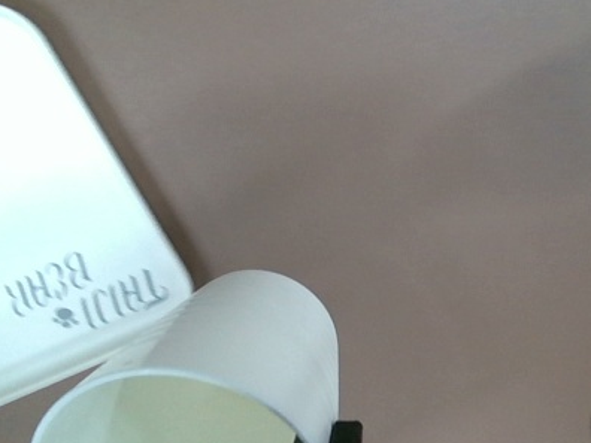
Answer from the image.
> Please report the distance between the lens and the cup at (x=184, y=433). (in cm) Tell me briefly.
19.2 centimeters.
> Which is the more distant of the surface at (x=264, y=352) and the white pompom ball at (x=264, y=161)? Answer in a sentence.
I don't see any white pompom ball in this image.
